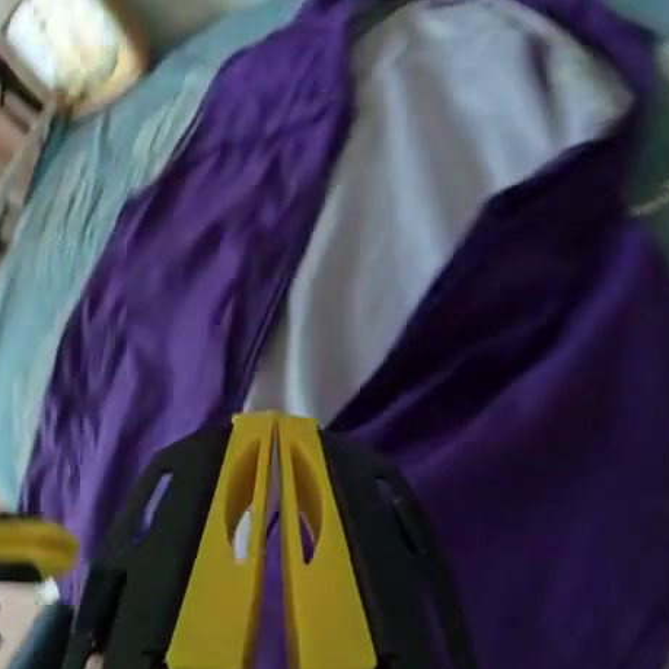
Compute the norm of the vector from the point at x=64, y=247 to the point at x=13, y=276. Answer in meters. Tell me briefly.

The distance of the point at x=64, y=247 from the point at x=13, y=276 is about 0.257 m.

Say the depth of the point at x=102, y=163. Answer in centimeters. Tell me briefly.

Seen from the camera, the point at x=102, y=163 lies at a depth of 69.8 cm.

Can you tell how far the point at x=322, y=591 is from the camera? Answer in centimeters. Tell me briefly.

From where the picture was taken, the point at x=322, y=591 is about 6.4 cm away.

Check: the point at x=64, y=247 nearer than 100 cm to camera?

Yes.

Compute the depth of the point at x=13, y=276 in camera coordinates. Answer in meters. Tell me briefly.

From where the picture was taken, the point at x=13, y=276 is about 0.756 m away.

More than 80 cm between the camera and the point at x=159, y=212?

No.

